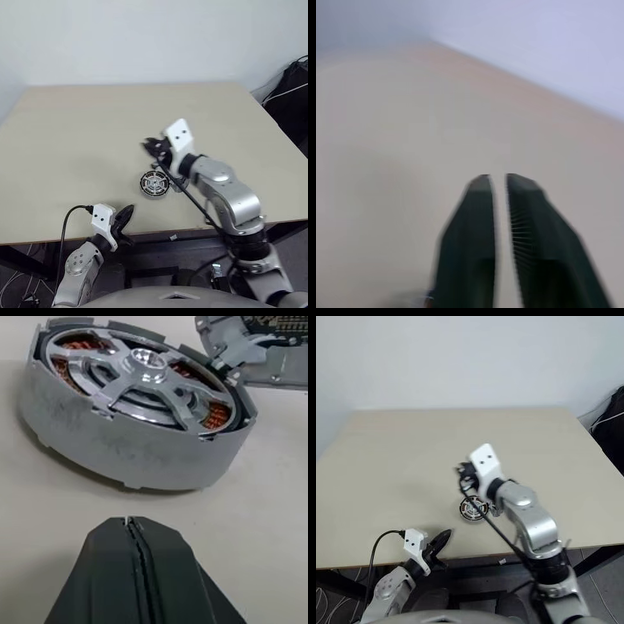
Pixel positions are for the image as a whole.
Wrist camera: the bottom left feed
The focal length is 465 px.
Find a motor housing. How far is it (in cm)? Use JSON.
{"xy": [123, 450], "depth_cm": 15.7}
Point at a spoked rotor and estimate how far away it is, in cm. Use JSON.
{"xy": [140, 386], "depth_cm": 17.1}
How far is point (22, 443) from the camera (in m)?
0.170
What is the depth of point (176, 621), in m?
0.063
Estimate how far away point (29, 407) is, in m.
0.169
